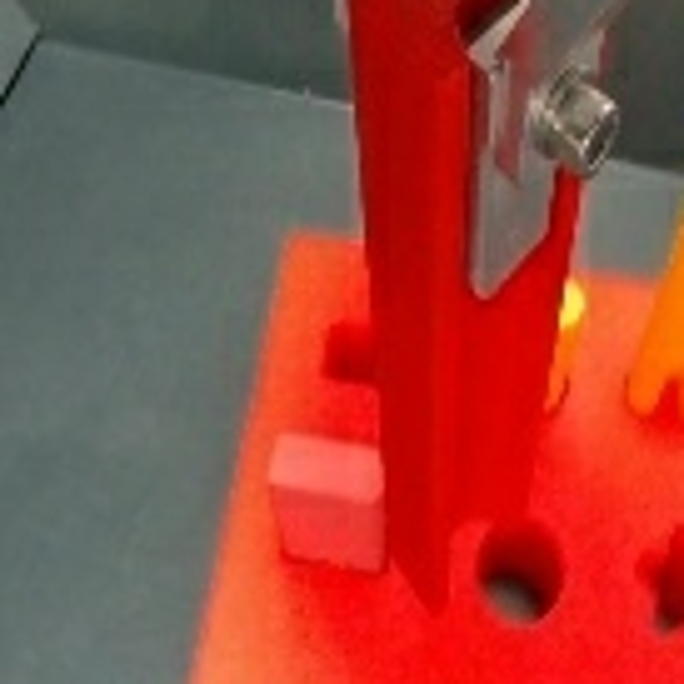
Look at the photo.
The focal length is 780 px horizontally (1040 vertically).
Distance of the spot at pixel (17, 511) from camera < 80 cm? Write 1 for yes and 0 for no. 1
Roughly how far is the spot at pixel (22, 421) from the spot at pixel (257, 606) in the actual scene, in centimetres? 17 cm
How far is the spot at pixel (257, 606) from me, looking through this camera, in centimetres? 31 cm
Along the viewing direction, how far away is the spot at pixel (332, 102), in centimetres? 49 cm
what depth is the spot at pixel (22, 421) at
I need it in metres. 0.41 m
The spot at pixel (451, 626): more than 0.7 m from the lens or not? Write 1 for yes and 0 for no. 0
